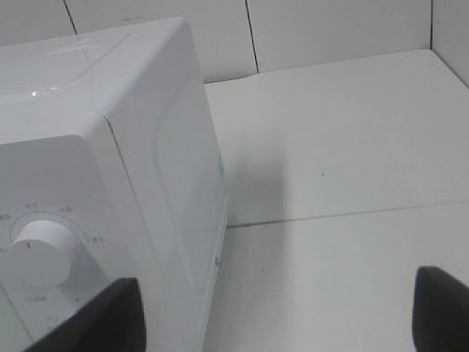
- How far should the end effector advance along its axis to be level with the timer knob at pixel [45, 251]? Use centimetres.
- 13.9 cm
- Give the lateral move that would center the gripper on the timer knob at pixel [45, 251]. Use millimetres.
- 125 mm to the left
